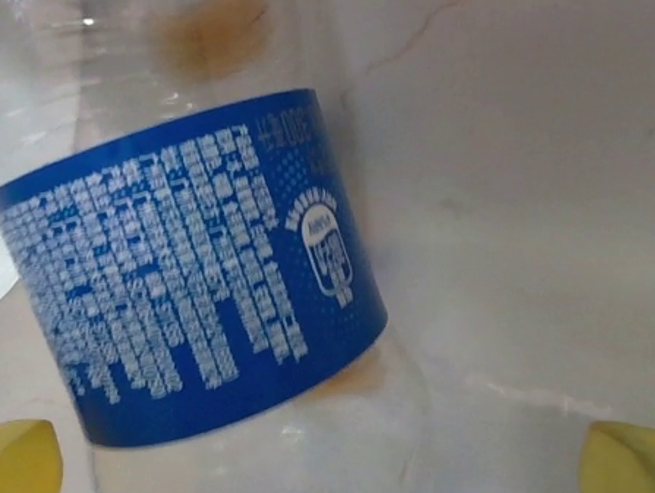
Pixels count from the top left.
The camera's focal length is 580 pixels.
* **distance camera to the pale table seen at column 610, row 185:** 10 centimeters.
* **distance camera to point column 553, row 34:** 10 centimeters.
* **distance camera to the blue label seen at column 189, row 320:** 8 centimeters.
